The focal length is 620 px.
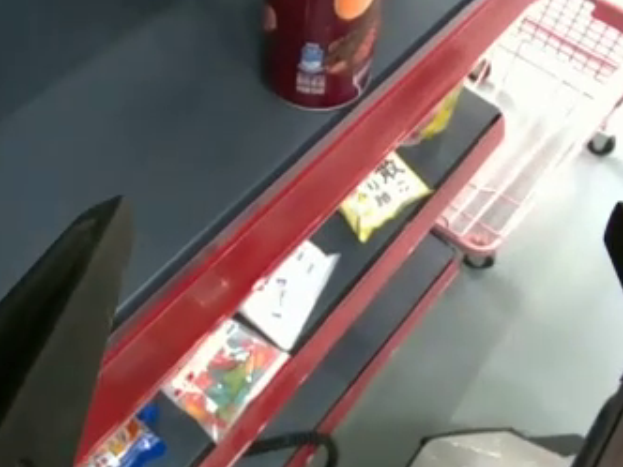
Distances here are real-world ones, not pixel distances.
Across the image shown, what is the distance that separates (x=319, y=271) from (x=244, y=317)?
0.111 m

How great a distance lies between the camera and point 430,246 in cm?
127.6

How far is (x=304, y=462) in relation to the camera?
3.608 ft

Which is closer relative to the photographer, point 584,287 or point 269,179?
point 269,179

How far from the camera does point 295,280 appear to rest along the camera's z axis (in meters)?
0.747

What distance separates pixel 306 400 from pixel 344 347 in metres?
0.123

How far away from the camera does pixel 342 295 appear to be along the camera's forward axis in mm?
769

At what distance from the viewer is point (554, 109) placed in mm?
1419

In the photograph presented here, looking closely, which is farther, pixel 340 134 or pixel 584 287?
pixel 584 287

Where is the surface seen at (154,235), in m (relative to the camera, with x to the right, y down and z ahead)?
(-0.080, 0.001, 0.320)

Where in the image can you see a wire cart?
(582, 40)

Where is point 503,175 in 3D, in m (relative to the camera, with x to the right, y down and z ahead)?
(0.425, -0.127, 1.354)

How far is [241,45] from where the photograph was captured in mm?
396

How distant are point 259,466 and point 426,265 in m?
0.507

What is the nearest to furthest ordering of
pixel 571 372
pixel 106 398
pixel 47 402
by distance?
1. pixel 47 402
2. pixel 106 398
3. pixel 571 372

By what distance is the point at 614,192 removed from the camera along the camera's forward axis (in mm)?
1577

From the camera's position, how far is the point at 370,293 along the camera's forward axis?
31.77 inches

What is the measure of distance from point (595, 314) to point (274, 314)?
97.2 cm
